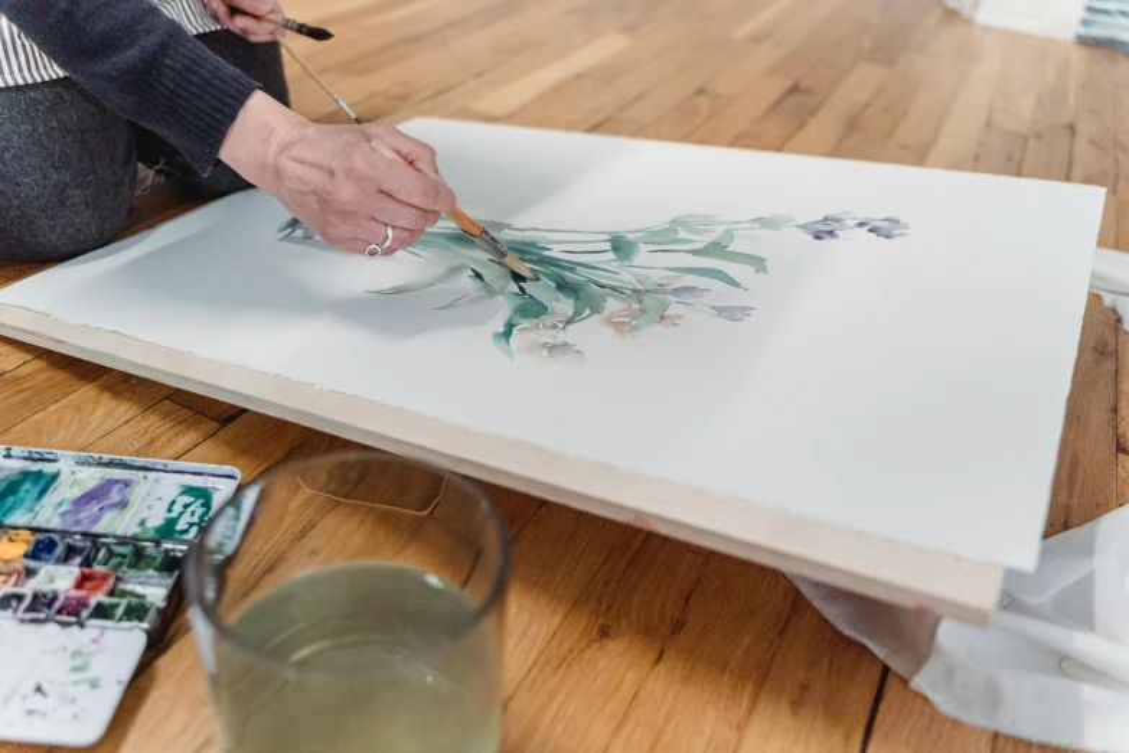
Relative to the camera, the paintbrush @ column 454, row 212 sits at a depth of 29 inches.
The depth of the spot at pixel column 258, row 325 is 29 inches.
A straight line from the spot at pixel column 43, row 215 to the spot at pixel column 12, row 189 would be 1 inch long.
Behind the spot at pixel column 69, row 541, at a greater camera distance, sits the spot at pixel column 12, row 189, by 9 inches.
From the lens, the spot at pixel column 43, row 215 is about 34 inches away.
